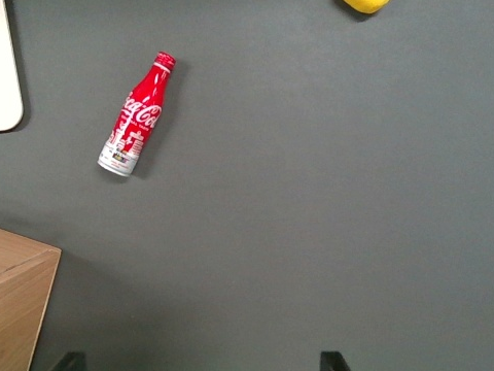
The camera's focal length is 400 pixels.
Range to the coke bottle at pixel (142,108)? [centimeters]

around 56.7 cm

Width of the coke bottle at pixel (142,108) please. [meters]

around 0.050 m

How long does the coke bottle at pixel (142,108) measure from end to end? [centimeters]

around 18.5 cm

